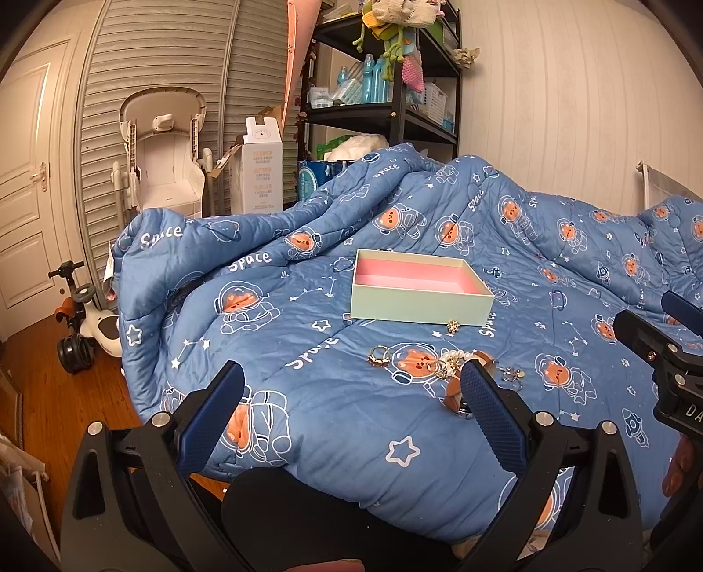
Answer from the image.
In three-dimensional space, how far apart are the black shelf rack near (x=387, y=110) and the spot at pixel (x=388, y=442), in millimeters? It's about 954 mm.
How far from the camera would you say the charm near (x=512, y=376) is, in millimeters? Somewhere near 260 mm.
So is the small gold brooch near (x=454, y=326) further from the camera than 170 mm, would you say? Yes.
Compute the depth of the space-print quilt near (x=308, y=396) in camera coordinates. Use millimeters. 222 mm.
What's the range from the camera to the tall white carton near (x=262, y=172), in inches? I'd say 26.0 in.
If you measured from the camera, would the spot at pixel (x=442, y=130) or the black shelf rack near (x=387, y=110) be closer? That would be the black shelf rack near (x=387, y=110).
